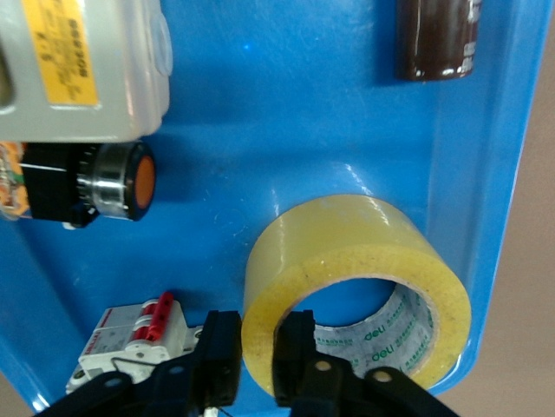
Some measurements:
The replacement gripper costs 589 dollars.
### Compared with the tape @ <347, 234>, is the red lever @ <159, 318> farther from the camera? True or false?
true

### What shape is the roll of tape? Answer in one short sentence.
The roll of tape is ring-shaped.

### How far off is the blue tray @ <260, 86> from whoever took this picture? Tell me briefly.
From the lens, the blue tray @ <260, 86> is about 14.8 cm away.

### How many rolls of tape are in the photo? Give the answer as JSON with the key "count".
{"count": 1}

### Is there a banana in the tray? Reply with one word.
No

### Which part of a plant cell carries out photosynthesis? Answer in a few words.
The chloroplast

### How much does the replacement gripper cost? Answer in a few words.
589 dollars

